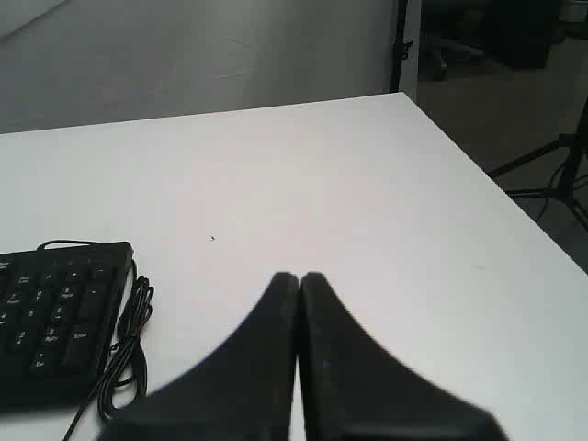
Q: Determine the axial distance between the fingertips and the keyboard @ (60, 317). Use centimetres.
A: 15.3 cm
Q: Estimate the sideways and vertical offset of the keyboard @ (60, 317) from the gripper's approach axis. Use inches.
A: 5.9 in left, 4.0 in down
